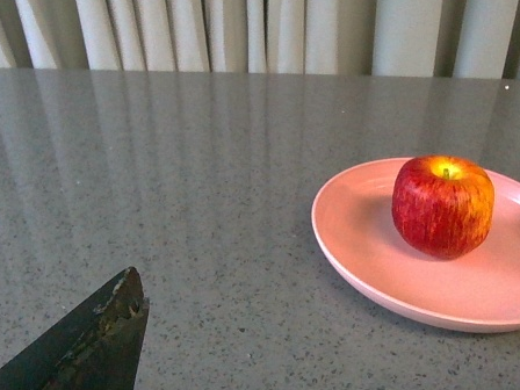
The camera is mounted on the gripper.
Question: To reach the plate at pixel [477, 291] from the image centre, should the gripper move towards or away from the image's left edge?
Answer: away from

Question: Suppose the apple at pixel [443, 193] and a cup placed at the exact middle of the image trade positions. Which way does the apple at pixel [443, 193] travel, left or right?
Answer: left

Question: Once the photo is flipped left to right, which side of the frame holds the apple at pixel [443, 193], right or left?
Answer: left

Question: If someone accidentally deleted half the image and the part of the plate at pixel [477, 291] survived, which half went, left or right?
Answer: left

